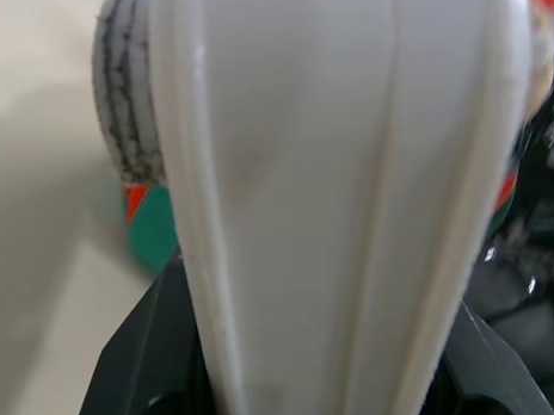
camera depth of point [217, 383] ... 6.0 centimetres
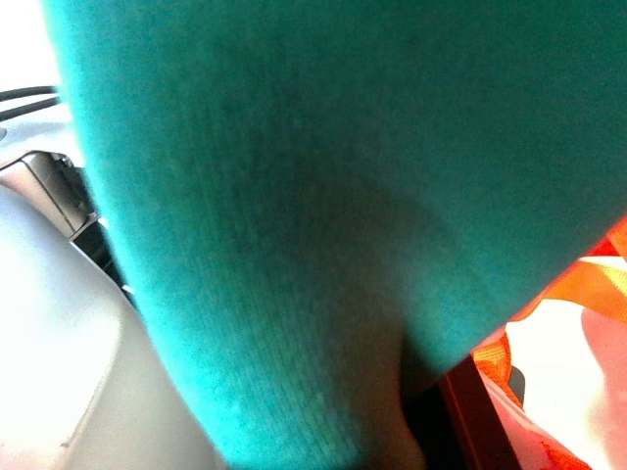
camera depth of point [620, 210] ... 6.1 centimetres
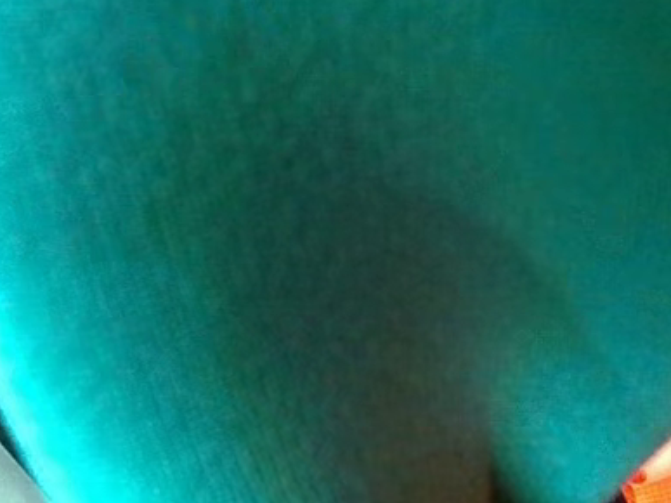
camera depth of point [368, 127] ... 5.5 centimetres
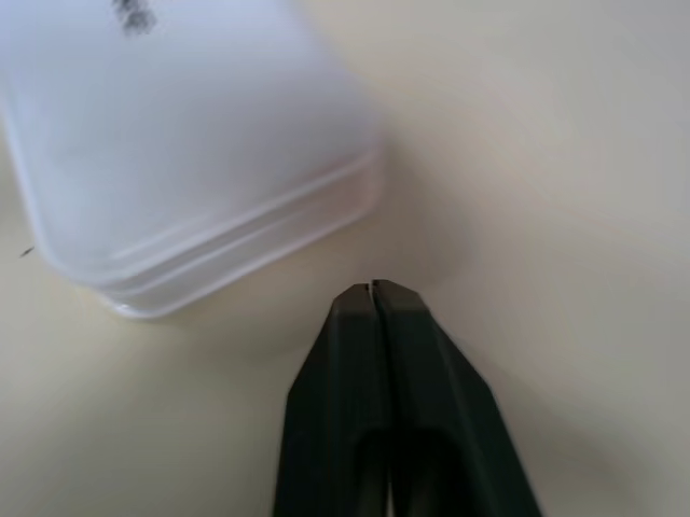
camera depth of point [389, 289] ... 8.3 centimetres
